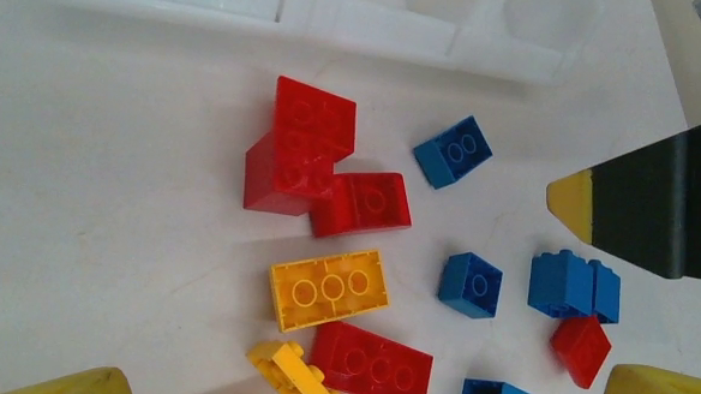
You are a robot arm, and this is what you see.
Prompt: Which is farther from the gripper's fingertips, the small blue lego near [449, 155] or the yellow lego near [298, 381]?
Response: the small blue lego

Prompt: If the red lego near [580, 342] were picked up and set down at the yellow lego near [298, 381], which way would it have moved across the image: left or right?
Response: left

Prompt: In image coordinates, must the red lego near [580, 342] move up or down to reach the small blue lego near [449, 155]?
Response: up

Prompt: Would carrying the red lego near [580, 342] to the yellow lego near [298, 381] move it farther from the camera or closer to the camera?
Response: closer

